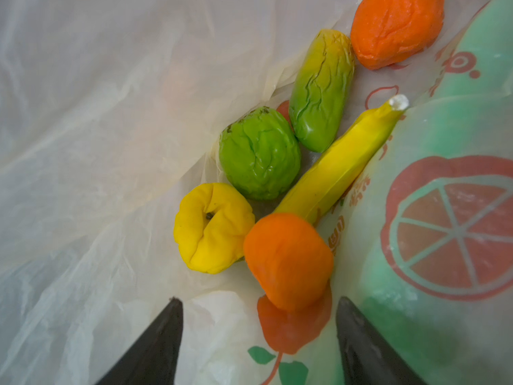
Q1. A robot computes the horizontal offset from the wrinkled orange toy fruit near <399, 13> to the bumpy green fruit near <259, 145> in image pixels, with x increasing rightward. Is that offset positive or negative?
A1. Negative.

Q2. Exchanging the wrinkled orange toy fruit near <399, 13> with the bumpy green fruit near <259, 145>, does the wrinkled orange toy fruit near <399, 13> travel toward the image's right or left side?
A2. Left.

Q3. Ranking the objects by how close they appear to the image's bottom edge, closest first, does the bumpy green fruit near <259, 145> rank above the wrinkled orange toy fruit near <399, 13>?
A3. Yes.

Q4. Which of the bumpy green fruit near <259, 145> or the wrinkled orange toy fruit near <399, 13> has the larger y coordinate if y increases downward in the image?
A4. The bumpy green fruit.

